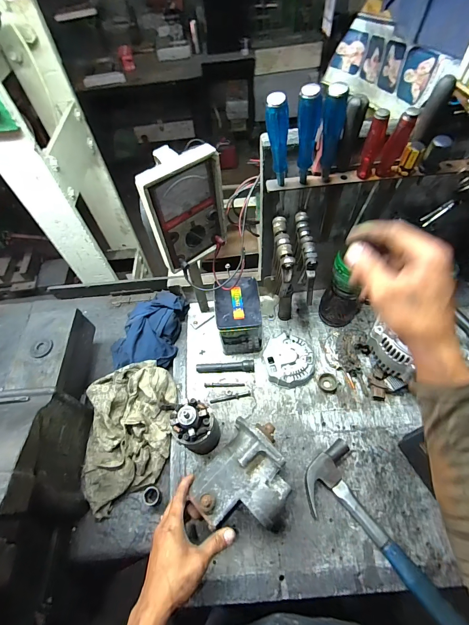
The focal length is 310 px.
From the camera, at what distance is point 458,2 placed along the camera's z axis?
59.0 cm

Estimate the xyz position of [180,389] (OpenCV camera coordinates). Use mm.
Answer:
(-121, 171, 685)

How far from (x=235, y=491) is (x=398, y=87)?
3.215ft

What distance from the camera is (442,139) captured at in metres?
0.43

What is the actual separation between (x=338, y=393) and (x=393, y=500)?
202 millimetres

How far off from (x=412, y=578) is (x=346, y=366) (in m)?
0.35

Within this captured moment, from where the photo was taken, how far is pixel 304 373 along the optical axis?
65.3cm

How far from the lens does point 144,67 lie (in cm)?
223.3

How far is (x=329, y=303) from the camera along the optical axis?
69.2 cm

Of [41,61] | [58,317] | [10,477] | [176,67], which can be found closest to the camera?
[10,477]

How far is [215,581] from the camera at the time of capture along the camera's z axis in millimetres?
500

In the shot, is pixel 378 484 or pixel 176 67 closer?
pixel 378 484

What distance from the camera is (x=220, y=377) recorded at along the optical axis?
69.0cm

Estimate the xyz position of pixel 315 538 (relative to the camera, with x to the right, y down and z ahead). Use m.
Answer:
(0.137, 0.385, 0.523)

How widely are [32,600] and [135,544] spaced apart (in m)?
0.16

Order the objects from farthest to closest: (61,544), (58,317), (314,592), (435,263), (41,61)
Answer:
1. (41,61)
2. (58,317)
3. (61,544)
4. (314,592)
5. (435,263)

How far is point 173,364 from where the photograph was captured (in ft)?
2.37

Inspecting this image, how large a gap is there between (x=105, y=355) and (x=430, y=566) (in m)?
0.78

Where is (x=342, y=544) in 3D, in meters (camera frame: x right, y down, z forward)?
(0.180, 0.389, 0.515)

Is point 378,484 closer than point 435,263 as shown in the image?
No

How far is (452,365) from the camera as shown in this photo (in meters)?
0.27

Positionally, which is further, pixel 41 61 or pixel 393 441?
pixel 41 61

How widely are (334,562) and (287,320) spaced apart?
463 millimetres
